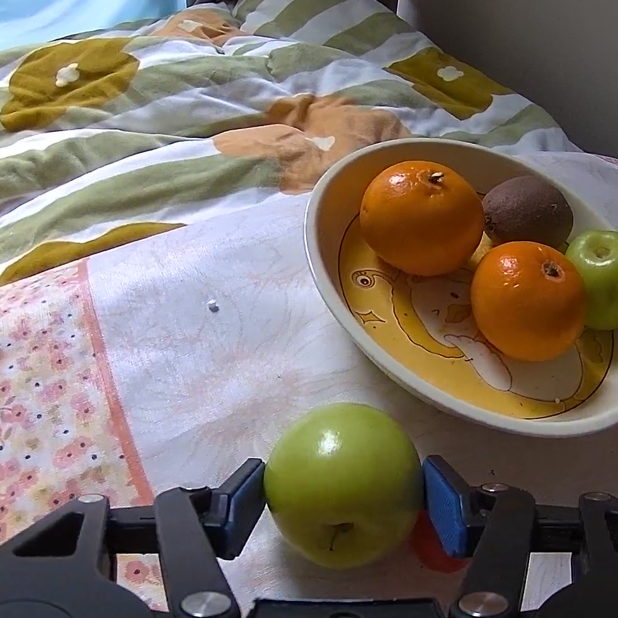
gripper aperture needed for the round green apple?
[A] 2.5cm [B] 1.4cm [C] 0.7cm [D] 4.6cm
-> D
